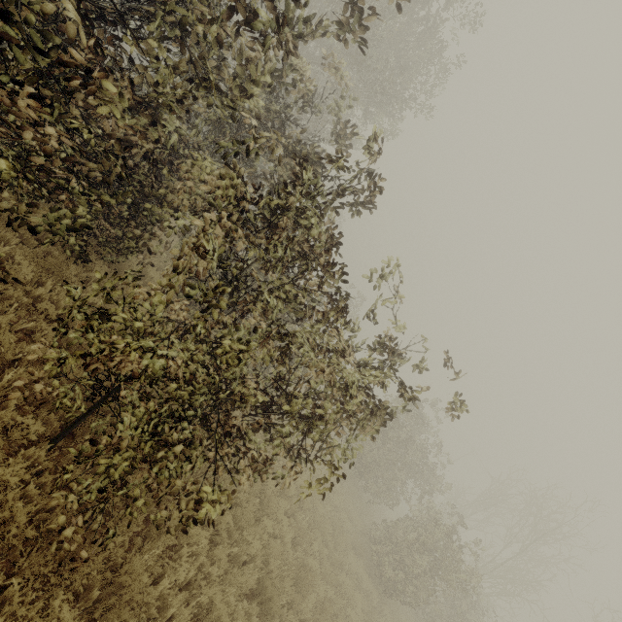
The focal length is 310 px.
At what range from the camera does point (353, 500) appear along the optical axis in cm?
1712

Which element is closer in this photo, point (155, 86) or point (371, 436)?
point (155, 86)

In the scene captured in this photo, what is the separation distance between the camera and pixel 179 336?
4.02m

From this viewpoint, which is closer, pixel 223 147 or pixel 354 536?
pixel 223 147

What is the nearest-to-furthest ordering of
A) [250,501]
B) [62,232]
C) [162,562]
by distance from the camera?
[62,232] → [162,562] → [250,501]

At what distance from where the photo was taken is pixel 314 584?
819 centimetres

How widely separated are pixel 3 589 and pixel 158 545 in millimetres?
2241

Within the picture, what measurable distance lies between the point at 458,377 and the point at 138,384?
4.83 m

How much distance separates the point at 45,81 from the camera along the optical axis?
11.5 ft

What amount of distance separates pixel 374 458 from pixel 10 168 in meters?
18.8

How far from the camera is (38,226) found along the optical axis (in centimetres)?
436

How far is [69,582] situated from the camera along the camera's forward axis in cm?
369

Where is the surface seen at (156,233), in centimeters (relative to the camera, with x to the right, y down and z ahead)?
(-314, -158, 634)

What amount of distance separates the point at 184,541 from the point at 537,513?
23107mm

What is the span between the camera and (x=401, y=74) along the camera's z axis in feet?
44.6

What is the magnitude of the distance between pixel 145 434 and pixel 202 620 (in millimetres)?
4430

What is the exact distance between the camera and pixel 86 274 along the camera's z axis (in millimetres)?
6996

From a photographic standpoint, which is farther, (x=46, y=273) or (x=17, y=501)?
(x=46, y=273)

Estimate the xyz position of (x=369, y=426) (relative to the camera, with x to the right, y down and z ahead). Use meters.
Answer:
(0.98, 1.93, 5.21)

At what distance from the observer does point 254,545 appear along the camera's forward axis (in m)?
6.96

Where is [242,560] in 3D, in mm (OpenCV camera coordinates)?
(-1506, 5479, 6836)

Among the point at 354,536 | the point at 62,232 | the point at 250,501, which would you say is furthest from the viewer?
the point at 354,536

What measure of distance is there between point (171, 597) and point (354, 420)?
158 inches
